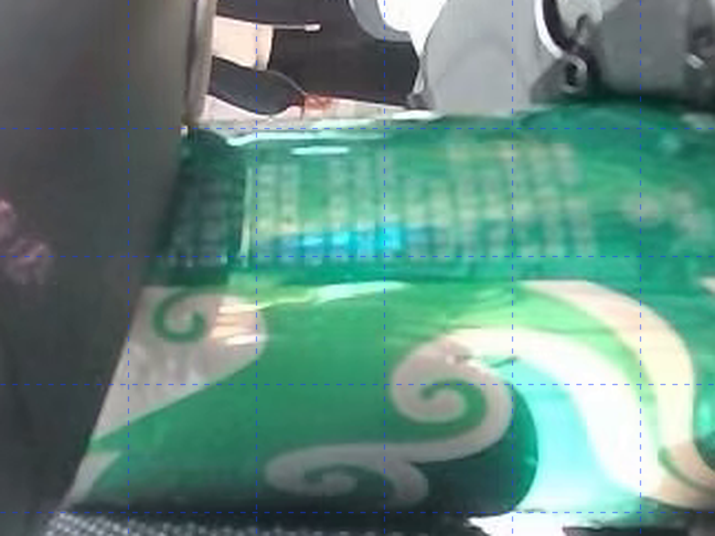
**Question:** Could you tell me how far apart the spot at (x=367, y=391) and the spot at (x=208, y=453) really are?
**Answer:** 1.8 centimeters

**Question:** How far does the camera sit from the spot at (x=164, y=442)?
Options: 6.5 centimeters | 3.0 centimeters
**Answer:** 6.5 centimeters

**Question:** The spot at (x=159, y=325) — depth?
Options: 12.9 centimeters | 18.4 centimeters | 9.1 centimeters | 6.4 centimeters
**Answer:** 6.4 centimeters

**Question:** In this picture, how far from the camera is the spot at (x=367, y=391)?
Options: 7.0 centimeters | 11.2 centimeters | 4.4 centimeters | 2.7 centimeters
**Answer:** 7.0 centimeters

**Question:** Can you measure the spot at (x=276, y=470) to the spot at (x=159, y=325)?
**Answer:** 2.0 centimeters

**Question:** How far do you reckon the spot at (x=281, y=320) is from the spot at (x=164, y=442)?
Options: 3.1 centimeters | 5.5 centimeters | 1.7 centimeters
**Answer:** 1.7 centimeters

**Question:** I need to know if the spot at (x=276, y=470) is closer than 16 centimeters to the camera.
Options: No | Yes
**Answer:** Yes

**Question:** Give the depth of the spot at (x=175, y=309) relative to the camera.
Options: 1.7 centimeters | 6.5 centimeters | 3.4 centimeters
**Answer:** 6.5 centimeters

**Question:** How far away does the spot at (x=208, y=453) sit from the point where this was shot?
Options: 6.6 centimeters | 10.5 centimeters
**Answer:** 6.6 centimeters

